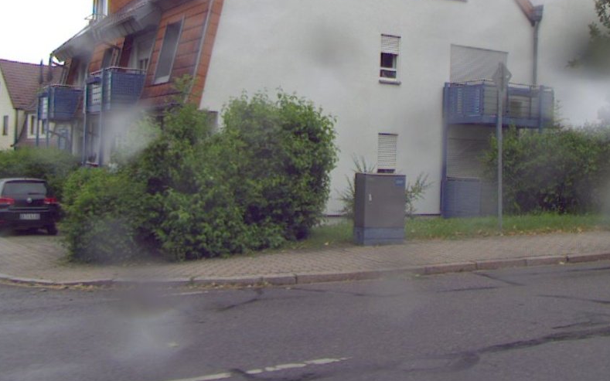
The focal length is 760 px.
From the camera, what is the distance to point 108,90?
21.7 m

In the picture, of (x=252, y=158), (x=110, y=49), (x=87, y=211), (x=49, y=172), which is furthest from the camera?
(x=110, y=49)

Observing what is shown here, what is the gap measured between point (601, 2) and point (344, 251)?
1558 cm

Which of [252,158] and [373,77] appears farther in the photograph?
[373,77]

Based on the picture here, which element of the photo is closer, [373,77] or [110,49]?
[373,77]

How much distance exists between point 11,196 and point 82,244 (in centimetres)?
850

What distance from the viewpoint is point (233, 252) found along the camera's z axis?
36.6ft

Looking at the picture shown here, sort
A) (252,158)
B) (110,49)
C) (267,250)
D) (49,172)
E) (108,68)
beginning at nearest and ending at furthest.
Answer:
(267,250), (252,158), (108,68), (49,172), (110,49)

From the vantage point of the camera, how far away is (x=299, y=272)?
9527mm

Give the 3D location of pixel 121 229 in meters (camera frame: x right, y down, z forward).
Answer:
(-2.82, 0.56, 11.60)

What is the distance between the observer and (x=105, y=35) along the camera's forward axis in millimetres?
26522

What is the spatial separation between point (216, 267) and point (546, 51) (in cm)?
1787

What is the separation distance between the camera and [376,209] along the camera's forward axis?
12343 mm

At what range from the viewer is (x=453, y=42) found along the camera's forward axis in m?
23.5

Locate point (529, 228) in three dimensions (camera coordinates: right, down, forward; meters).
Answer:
(4.05, 0.65, 14.07)

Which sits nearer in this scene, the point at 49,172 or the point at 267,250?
the point at 267,250

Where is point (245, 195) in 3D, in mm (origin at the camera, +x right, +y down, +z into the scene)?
(-945, 61, 11955)

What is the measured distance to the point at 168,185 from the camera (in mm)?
11639

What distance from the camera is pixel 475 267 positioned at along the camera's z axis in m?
10.4

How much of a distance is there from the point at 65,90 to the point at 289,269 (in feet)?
68.7

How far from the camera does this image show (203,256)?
11.1 metres

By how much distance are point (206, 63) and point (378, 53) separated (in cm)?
619

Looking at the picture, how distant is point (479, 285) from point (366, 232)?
3506 mm
